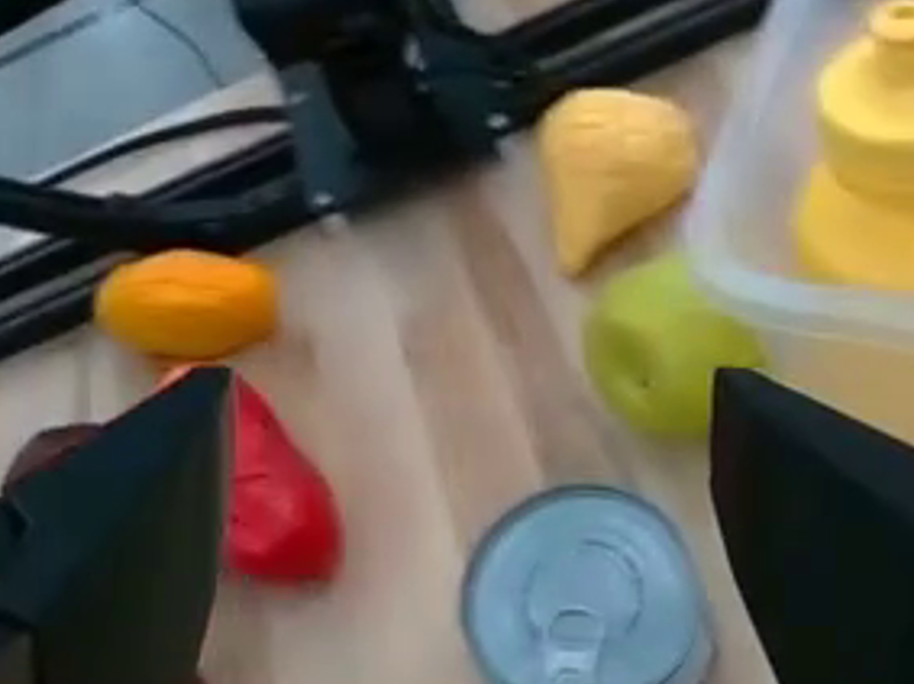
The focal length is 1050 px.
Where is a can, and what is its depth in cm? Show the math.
Pixel: (582, 601)
Opposite edges: (459, 616), (704, 595)
Size in pixels = √((704 − 459)² + (616 − 595)²) = 246 px
True size ≈ 8.6 cm
Depth = focal length × true size / size in pixels = 1050 × 8.6 / 246 = 36.7 cm
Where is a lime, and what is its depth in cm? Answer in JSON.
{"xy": [670, 343], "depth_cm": 39.4}
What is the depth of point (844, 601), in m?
0.080
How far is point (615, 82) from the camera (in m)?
0.596
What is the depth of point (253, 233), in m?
0.614
